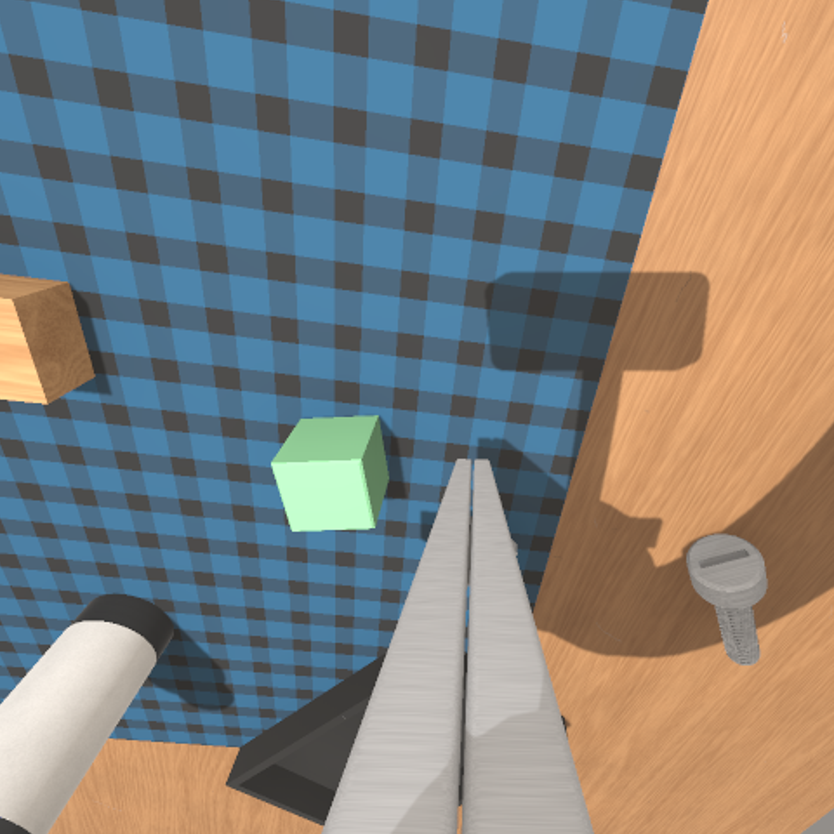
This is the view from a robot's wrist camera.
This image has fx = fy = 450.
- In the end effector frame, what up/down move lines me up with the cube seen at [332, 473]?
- Up by 2 mm.
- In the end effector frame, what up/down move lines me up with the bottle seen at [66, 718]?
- Down by 104 mm.
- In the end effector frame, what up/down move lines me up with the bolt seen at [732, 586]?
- Down by 58 mm.
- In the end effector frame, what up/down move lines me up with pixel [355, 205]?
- Up by 85 mm.
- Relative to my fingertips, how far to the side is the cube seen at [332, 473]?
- Left by 48 mm.
